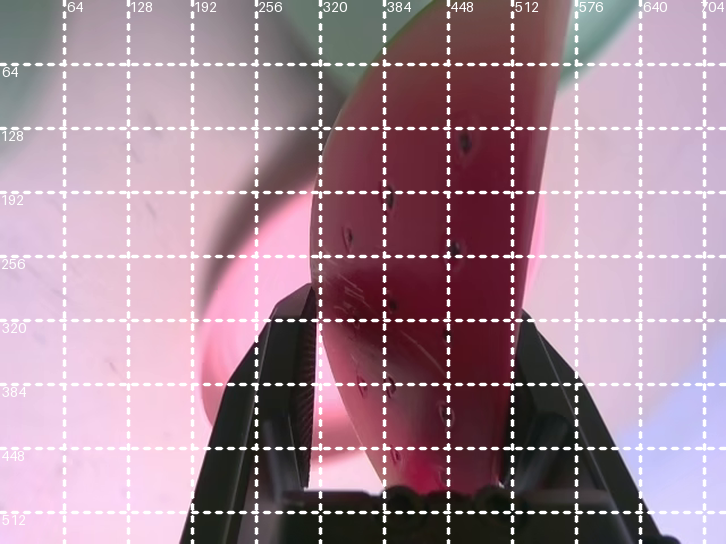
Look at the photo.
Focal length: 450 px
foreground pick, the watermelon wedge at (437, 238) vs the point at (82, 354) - the watermelon wedge at (437, 238)
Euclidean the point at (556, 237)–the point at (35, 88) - 273 mm
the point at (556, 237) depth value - 285 mm
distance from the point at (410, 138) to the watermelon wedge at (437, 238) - 19 mm
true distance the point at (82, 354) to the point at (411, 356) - 144 mm
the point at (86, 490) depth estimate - 217 mm
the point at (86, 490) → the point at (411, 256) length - 222 mm
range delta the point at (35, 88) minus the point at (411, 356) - 24 mm
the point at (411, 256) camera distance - 88 mm
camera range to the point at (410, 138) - 81 mm
